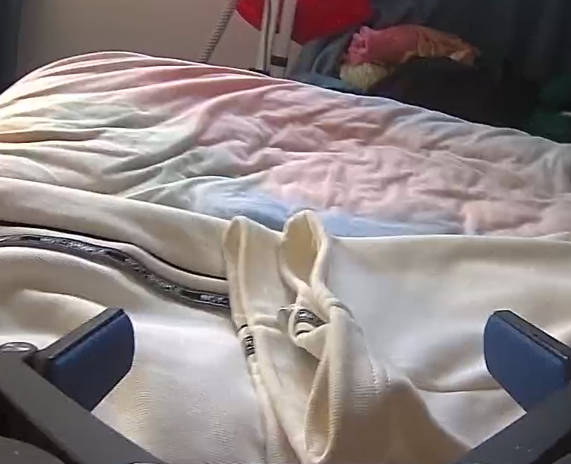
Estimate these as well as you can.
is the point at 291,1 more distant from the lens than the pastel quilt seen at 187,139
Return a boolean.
true
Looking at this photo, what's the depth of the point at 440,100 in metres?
roughly 1.314 m
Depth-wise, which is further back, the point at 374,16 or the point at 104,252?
the point at 374,16
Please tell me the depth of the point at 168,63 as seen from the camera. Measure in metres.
roughly 0.741 m
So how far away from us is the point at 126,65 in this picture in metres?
roughly 0.715 m
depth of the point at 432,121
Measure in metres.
roughly 0.787 m
